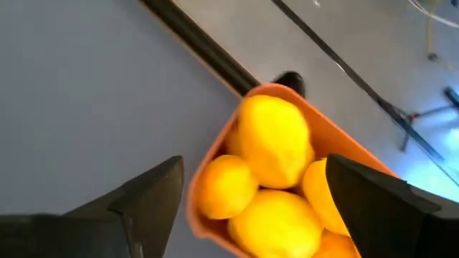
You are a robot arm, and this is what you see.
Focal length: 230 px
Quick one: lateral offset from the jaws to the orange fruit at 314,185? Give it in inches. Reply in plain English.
Seen from the wrist camera, the orange fruit at 314,185 is offset from the fingertips by 2.5 inches to the right.
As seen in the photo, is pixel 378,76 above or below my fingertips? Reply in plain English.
In the photo, pixel 378,76 is above the fingertips.
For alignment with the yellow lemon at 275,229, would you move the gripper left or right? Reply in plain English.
In the photo, the yellow lemon at 275,229 is found to the right of the gripper.
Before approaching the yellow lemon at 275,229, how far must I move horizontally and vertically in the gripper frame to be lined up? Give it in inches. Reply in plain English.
The alignment correction needed for the yellow lemon at 275,229 in the gripper's frame is 1.1 inches to the right and 3.6 inches down.
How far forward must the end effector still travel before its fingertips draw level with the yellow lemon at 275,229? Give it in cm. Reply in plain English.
Moving straight along its axis, the tool tip reaches the level of the yellow lemon at 275,229 after 5.6 centimetres.
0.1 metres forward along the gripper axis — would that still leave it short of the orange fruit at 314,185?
no
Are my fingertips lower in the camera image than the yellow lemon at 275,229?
No.
